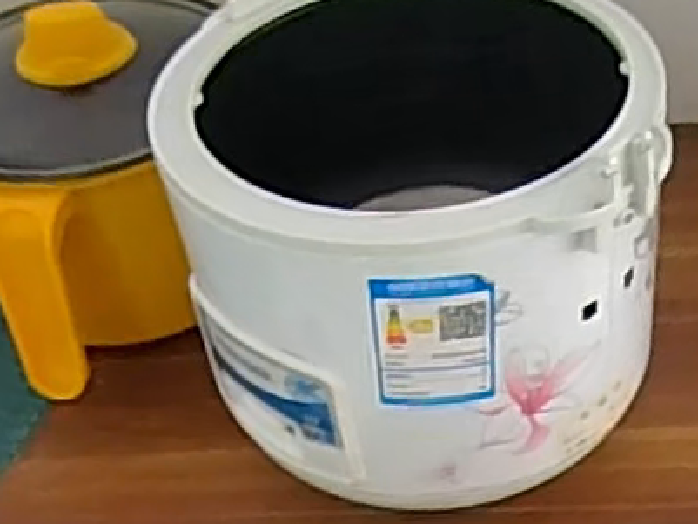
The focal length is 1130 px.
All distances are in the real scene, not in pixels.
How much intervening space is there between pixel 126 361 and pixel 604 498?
260 millimetres

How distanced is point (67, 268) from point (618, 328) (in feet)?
0.866

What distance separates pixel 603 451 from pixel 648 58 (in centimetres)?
18.1

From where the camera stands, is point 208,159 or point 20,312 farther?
point 20,312

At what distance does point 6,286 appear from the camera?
54.2cm

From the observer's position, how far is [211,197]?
0.428 meters

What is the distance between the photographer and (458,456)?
46.1cm

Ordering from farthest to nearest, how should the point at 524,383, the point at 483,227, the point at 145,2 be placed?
the point at 145,2 > the point at 524,383 > the point at 483,227

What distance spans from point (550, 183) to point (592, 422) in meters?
0.131

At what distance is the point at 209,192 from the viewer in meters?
0.430

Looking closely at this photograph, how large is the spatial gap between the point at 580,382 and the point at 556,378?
0.017 m

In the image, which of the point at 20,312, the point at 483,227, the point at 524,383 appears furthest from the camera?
the point at 20,312

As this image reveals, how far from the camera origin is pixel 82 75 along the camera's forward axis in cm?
57.6

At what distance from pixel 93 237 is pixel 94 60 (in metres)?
0.088

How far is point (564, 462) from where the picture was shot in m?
0.482

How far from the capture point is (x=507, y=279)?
0.405 m

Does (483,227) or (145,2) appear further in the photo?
(145,2)

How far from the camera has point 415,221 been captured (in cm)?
39.6

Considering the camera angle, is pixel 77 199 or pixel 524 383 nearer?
pixel 524 383

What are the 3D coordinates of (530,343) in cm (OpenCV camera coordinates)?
(6.9, 3.1, 42.9)

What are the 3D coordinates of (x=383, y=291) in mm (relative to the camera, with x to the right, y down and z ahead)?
(13, 11, 405)

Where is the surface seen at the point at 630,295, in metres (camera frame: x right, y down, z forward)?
(0.115, 0.013, 0.454)

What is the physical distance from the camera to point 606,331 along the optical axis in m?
0.443
